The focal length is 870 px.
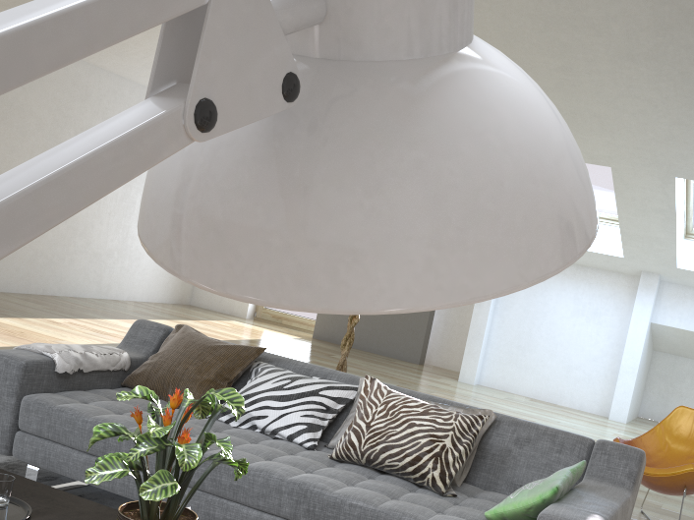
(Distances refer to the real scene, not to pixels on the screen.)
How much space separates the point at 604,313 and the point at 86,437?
746cm

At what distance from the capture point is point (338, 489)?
301cm

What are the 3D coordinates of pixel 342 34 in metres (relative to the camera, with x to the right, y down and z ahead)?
(0.00, -0.06, 0.26)

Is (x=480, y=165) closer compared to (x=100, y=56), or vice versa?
(x=480, y=165)

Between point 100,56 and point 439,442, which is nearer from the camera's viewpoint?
point 439,442

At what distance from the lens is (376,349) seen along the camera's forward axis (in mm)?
11589

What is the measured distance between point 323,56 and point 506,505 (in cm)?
279

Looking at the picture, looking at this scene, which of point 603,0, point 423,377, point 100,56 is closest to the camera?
point 603,0

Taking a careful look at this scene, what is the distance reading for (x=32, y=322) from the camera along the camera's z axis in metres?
8.43

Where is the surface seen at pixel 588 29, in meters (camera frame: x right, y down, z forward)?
(1.74, -1.66, 6.30)

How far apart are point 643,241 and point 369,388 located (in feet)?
20.1

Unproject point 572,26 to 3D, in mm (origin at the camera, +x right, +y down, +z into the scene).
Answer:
(1635, -1696, 6334)

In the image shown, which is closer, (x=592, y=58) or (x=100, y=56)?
(x=592, y=58)

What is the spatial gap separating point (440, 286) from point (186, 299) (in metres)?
13.2

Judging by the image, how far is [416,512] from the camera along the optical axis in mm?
2854

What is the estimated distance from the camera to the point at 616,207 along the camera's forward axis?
8428 millimetres

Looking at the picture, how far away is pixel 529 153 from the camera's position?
0.85 ft

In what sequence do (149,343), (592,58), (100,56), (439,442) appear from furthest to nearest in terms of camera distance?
(100,56), (592,58), (149,343), (439,442)

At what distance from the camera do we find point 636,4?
19.3 feet

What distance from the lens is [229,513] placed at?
3128mm

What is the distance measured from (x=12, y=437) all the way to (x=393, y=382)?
5.76m

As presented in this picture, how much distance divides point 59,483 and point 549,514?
2.20 meters

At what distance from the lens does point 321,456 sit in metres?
3.41
